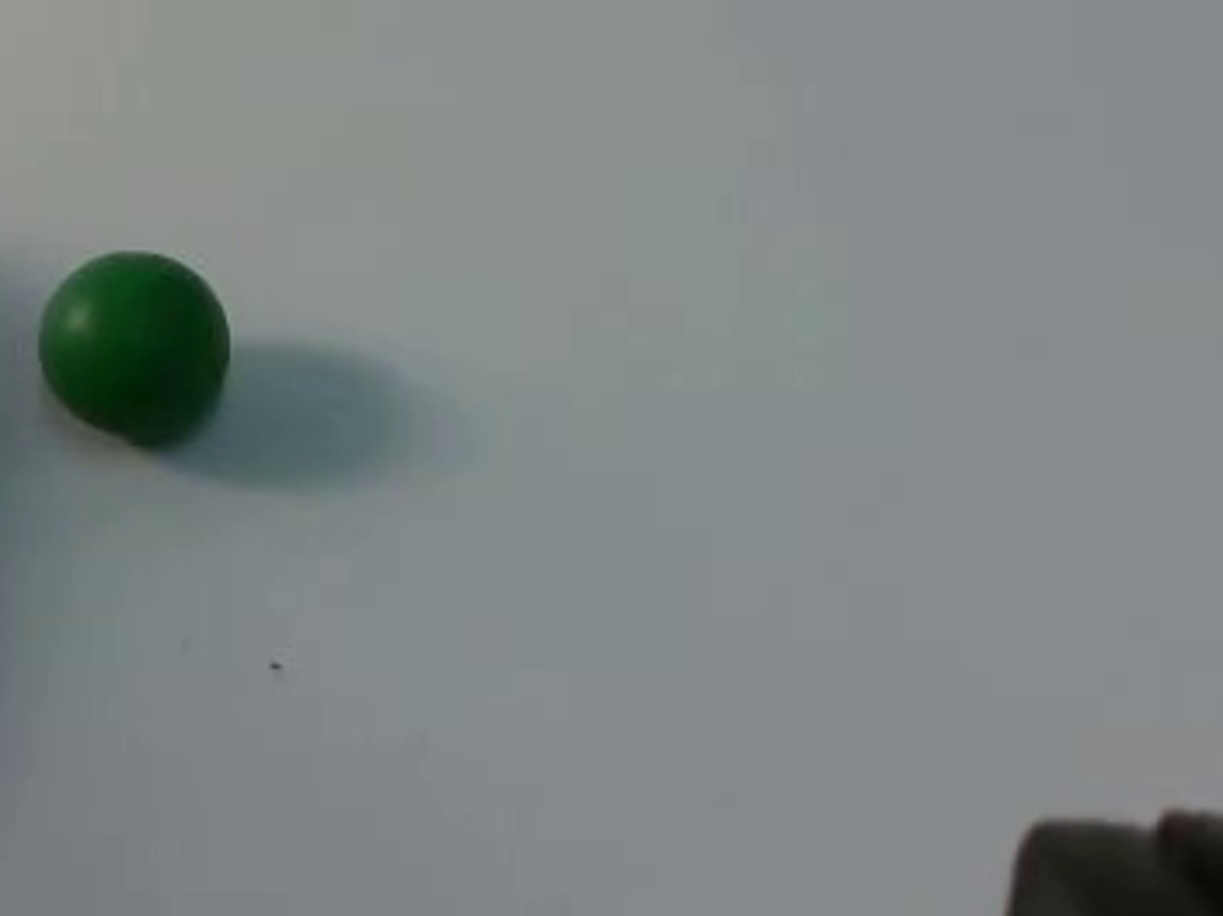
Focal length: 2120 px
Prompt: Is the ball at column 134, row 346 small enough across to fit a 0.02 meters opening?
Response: Nope.

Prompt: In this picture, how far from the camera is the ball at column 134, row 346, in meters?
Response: 0.475

